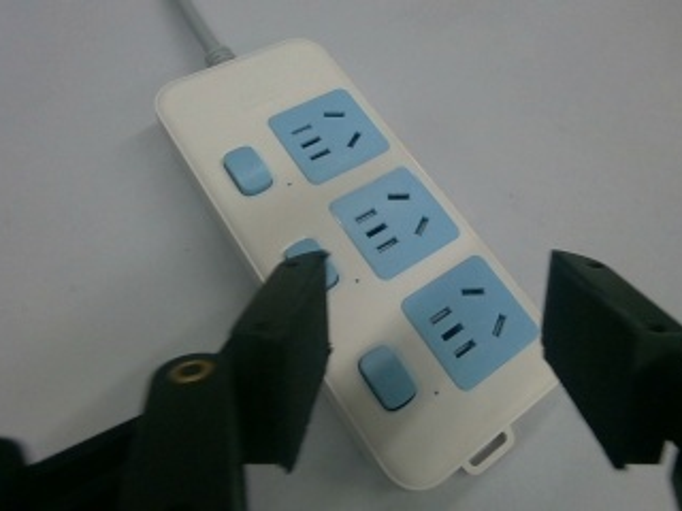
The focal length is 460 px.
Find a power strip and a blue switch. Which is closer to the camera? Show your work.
Power strip: pixel (310, 175), depth ≈ 16.4 cm
Blue switch: pixel (382, 367), depth ≈ 14.0 cm
Depths: 14.0 < 16.4
Closer to the camera: blue switch
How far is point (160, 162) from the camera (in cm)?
18.9
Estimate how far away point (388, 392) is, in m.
0.138
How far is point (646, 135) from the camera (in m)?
0.235
